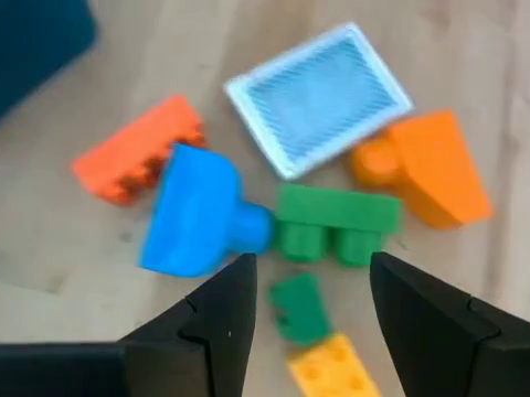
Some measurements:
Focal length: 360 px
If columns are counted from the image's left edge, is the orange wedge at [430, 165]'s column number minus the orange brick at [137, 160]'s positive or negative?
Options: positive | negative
positive

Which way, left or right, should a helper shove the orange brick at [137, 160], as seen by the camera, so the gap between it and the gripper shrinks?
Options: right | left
right

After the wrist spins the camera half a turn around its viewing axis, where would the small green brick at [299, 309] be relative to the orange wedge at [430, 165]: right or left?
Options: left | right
right

